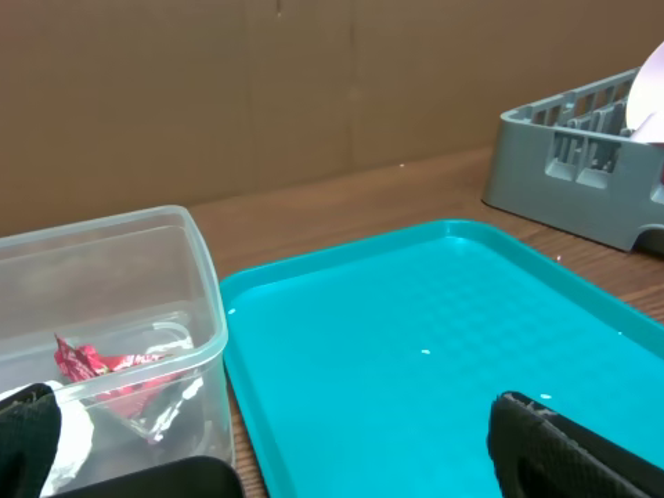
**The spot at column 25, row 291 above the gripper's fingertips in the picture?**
yes

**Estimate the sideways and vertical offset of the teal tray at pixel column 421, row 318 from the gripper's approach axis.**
0.121 m right, then 0.142 m down

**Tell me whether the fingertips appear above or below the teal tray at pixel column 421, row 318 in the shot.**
below

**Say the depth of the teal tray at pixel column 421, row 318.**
0.372 m

